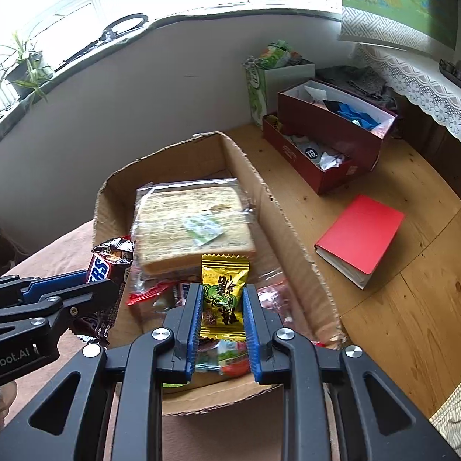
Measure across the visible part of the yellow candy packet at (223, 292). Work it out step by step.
Real size ≈ 4.6 cm
Opposite edges: (221, 339), (225, 255)
Size in the image = √((225 − 221)² + (339 − 255)²) = 84 px
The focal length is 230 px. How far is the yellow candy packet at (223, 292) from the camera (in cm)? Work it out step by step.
Depth = focal length × real size / size in the image = 230 × 4.6 / 84 = 12.6 cm
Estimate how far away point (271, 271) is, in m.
0.22
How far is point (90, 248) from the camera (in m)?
0.28
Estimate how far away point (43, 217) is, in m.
0.69
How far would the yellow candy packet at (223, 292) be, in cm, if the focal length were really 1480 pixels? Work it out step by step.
Depth = focal length × real size / size in the image = 1480 × 4.6 / 84 = 81.0 cm
